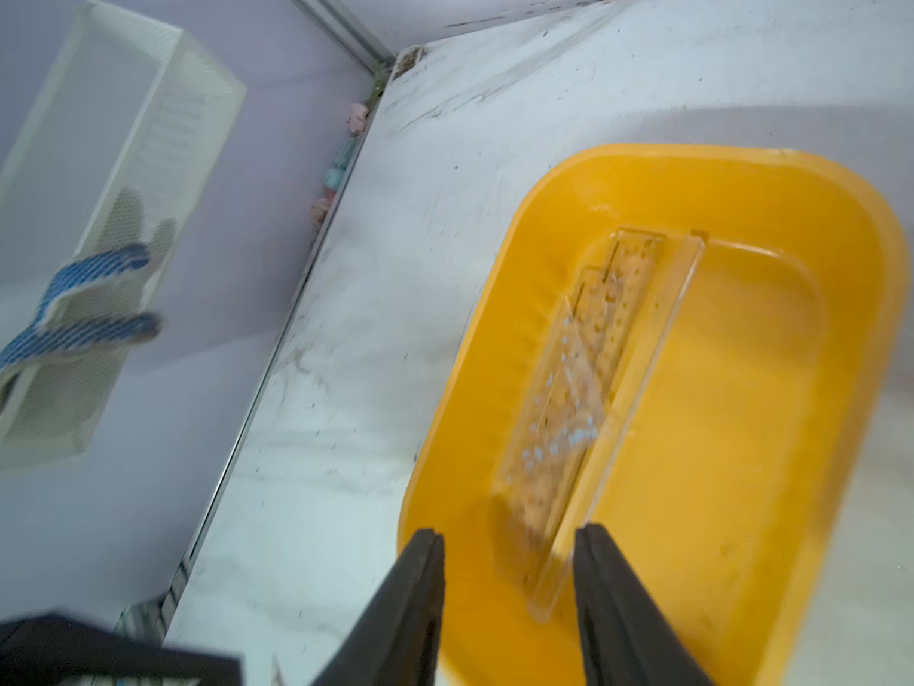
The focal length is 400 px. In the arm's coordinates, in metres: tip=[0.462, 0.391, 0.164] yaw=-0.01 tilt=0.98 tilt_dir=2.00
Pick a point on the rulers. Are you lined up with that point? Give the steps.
Rulers: at (567, 396)
Spot straight below the gripper: (657, 521)
Offset right in the image ≈ -0.045 m
Offset up in the image ≈ 0.064 m
Image right, in the arm's axes = (cos(yaw), sin(yaw)) = (cos(-0.01), sin(-0.01)) = (1.000, -0.010)
Image up, in the arm's axes = (-sin(yaw), cos(yaw)) = (0.010, 1.000)
Move = offset right · image right + offset up · image up = -0.045 · (1.000, -0.010) + 0.064 · (0.010, 1.000) = (-0.044, 0.064) m
Target = tip + move = (0.462, 0.391) + (-0.044, 0.064) = (0.418, 0.455) m
Length of the move = √((-0.044)² + 0.064²) = 0.078 m
Lined up (within 0.02 m)? 0.078 ≥ 0.02, so no
